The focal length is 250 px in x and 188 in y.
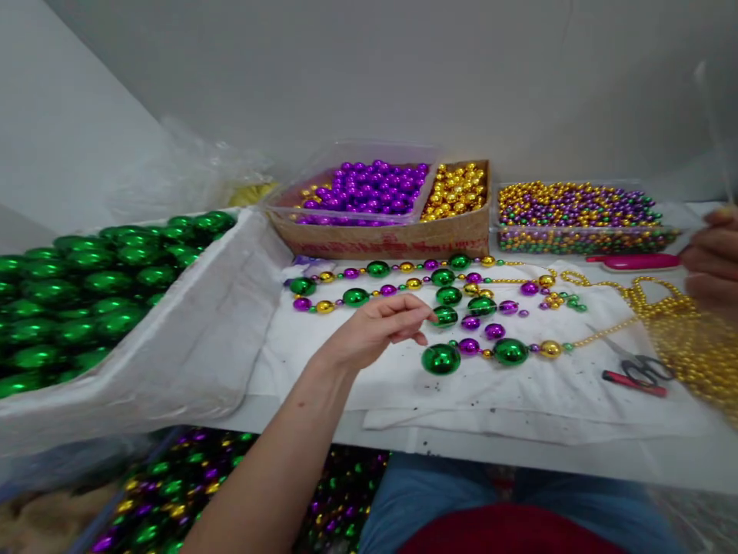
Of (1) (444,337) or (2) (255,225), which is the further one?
(2) (255,225)

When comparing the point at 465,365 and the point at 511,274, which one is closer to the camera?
the point at 465,365

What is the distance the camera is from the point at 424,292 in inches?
21.38

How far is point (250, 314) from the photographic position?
0.561 metres

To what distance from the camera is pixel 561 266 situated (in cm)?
50.9

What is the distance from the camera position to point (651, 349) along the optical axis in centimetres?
30.4

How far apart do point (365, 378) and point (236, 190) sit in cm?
77.8

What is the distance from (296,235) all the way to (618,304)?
0.748 m

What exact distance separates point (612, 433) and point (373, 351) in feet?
1.180

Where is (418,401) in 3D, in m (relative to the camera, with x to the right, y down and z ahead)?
(0.077, 0.257, 0.376)

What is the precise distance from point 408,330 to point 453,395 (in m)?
0.226

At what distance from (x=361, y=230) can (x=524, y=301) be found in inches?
16.03

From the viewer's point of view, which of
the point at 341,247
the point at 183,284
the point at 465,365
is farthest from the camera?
the point at 341,247

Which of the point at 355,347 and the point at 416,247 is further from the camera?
the point at 416,247

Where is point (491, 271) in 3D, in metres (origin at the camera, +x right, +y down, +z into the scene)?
(0.298, -0.018, 0.559)

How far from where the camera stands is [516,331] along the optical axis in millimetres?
418

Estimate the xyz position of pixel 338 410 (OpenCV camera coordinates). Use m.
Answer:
(-0.029, 0.176, 0.261)

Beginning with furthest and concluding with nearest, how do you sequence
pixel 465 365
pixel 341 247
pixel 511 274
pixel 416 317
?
pixel 341 247, pixel 511 274, pixel 465 365, pixel 416 317

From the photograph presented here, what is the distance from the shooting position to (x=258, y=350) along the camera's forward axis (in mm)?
547

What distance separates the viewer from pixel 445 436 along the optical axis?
0.331m

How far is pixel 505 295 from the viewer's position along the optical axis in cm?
48.2

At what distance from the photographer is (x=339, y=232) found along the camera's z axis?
0.591m

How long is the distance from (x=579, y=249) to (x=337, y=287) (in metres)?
0.632
